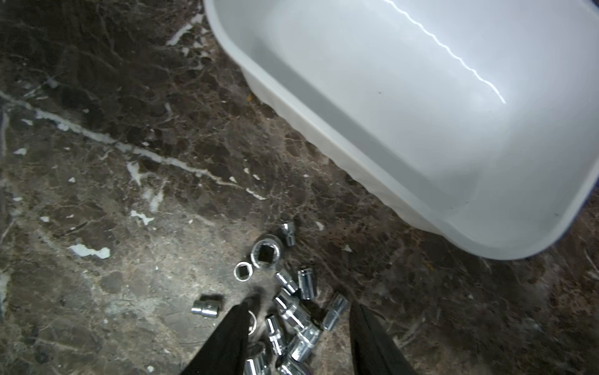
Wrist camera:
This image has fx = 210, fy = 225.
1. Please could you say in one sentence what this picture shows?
Two dark gripper fingers are over a scatter of small metal sockets on a brown marble-patterned surface, with a white bin nearby.
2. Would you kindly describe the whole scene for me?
A white plastic bin sits at the upper right on a dark brown marble-patterned surface with pale veins. A loose pile of small, shiny metal sockets lies near the bottom centre, with a few set slightly apart. Two dark gripper fingers reach in from the bottom edge.
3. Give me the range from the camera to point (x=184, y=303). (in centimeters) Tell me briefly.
Along the camera's viewing axis, point (x=184, y=303) is 16.6 cm out.
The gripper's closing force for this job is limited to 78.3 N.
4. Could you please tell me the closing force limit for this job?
The closing force limit is 78.3 N.
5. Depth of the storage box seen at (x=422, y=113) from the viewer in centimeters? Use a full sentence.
Judging by eye, the storage box seen at (x=422, y=113) is 17.8 cm from the camera.
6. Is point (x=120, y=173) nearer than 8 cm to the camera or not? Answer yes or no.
no
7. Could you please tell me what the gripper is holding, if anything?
Nothing that can be seen.
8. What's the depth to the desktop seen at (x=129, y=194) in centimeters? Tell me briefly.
The depth of the desktop seen at (x=129, y=194) is 17.1 cm.
